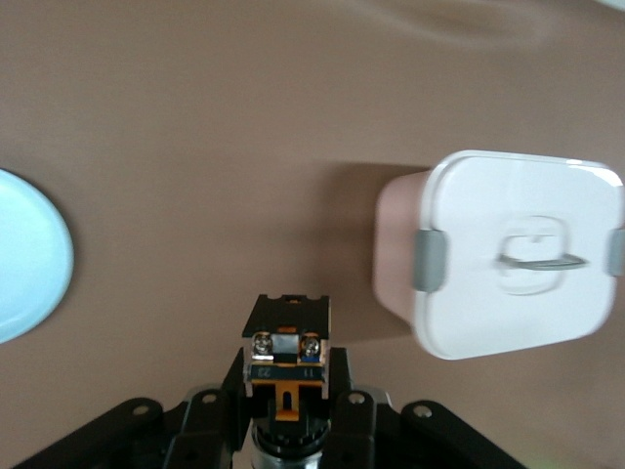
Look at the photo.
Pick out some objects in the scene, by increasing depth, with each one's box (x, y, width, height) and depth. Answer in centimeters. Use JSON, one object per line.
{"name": "light blue plate", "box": [0, 170, 73, 173], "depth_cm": 38.9}
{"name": "white lunch box", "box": [374, 150, 251, 210], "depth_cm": 42.2}

